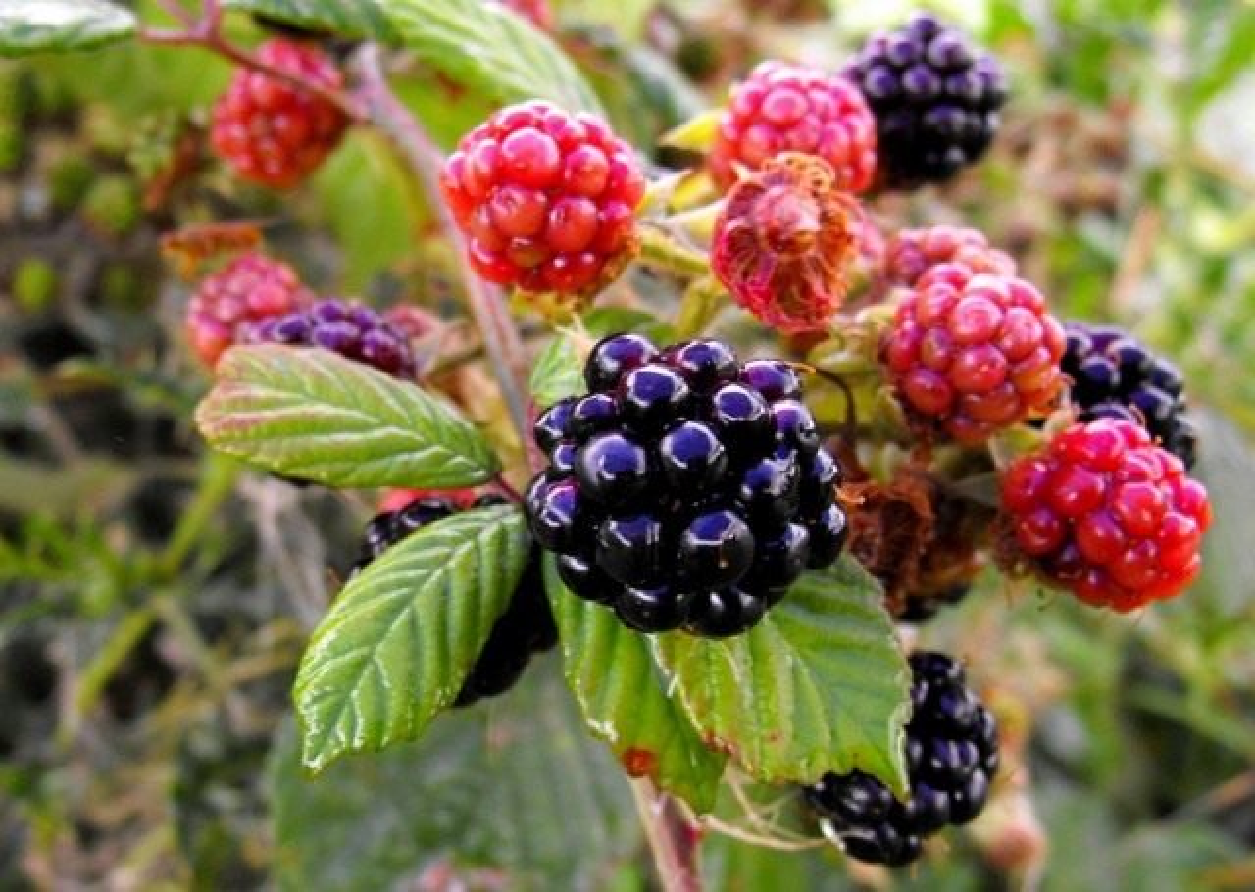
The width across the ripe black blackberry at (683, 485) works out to 2 centimeters.
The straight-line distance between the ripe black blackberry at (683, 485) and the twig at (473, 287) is 4 centimeters.
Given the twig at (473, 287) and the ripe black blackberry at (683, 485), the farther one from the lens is the twig.
